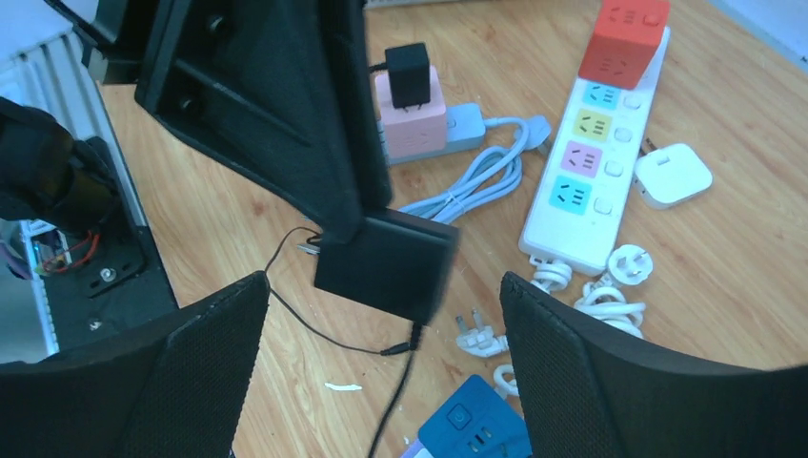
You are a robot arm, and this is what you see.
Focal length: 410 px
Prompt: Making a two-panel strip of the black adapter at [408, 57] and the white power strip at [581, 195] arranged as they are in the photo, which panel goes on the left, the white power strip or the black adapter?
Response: the black adapter

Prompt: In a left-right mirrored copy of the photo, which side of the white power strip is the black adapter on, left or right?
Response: right

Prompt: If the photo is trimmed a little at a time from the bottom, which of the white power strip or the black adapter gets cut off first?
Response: the white power strip

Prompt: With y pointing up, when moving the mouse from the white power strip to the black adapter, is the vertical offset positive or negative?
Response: positive

